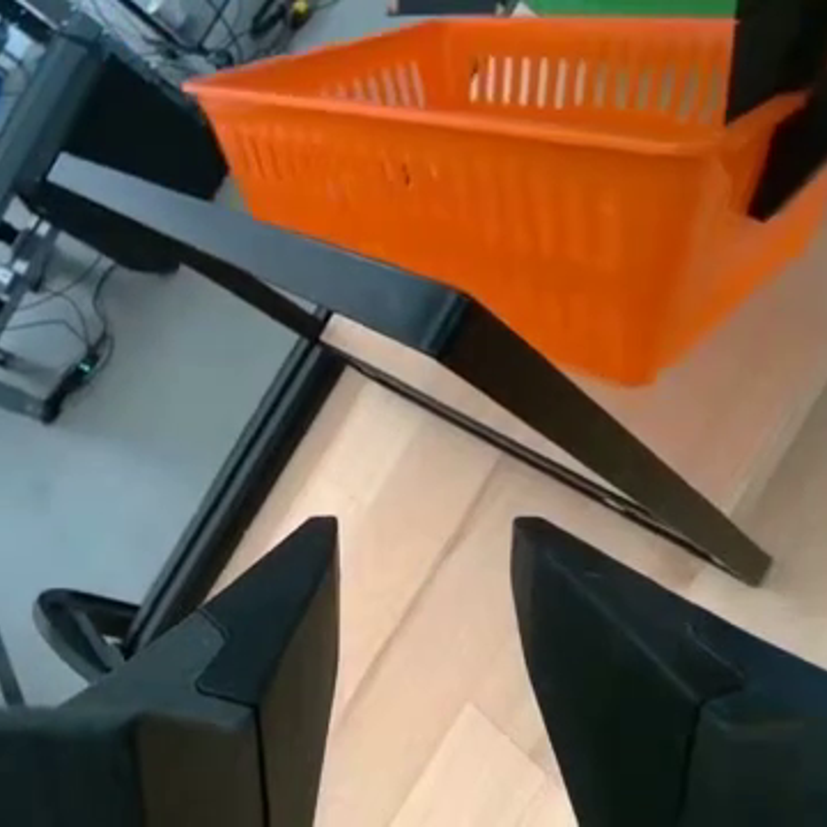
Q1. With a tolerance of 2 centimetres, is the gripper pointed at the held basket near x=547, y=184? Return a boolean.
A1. False

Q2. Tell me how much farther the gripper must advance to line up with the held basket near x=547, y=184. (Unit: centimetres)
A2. 5.5 centimetres.

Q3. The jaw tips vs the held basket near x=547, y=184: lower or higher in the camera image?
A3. Lower.

